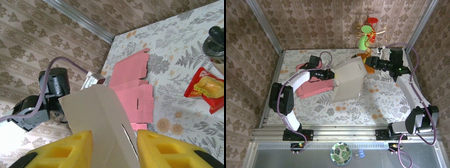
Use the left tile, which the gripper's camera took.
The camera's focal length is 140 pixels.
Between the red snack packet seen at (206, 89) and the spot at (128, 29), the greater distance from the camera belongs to the spot at (128, 29).
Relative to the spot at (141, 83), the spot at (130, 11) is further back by 11.8 centimeters.
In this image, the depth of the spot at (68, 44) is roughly 78.9 centimeters.
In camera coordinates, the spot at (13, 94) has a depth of 67.0 centimeters.
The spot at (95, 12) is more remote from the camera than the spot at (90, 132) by 62.2 centimeters.
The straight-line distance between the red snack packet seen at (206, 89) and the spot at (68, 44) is 71.7 centimeters.
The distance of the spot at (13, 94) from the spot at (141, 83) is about 62.7 centimeters.
